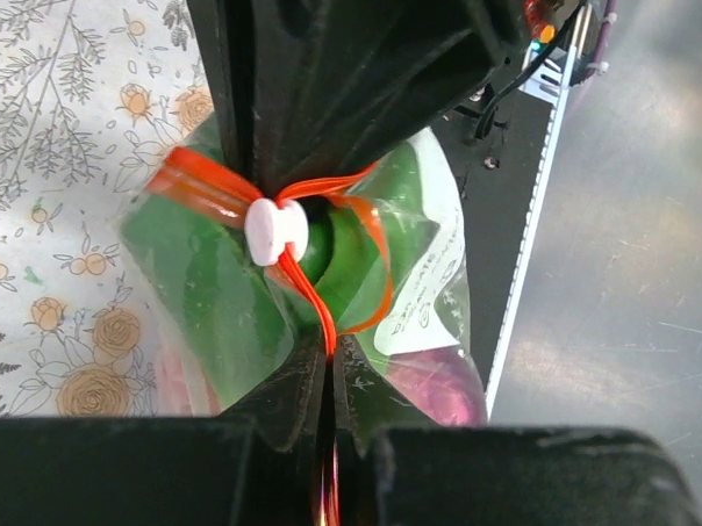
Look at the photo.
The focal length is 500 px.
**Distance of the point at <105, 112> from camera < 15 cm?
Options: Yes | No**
No

